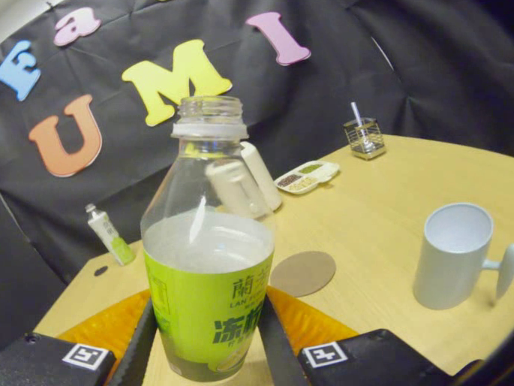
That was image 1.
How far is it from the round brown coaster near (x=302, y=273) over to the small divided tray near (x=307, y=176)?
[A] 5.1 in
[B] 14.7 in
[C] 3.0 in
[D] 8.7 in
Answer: B
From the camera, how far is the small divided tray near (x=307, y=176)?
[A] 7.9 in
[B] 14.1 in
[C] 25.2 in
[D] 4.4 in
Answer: C
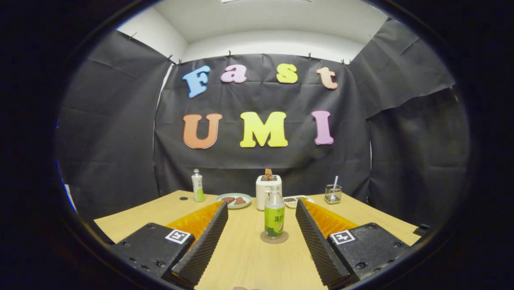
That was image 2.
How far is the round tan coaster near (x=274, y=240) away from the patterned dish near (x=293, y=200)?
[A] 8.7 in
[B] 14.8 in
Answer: B
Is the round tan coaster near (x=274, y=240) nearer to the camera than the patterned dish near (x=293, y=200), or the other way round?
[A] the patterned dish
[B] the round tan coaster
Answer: B
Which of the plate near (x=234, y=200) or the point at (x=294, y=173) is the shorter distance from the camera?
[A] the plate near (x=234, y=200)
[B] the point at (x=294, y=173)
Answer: A
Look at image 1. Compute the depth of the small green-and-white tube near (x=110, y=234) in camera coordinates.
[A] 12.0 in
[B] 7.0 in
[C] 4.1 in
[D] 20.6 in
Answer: D
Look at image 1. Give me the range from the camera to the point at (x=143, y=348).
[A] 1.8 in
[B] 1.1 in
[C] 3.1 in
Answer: C
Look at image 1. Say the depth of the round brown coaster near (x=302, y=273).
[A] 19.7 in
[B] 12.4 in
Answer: B
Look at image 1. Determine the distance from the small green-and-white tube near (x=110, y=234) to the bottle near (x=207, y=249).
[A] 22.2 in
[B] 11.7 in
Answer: A
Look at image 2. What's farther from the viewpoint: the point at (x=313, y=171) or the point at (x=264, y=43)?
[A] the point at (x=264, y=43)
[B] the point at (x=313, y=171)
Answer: A
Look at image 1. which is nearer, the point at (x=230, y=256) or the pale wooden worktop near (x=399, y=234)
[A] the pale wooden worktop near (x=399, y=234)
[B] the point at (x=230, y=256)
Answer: B
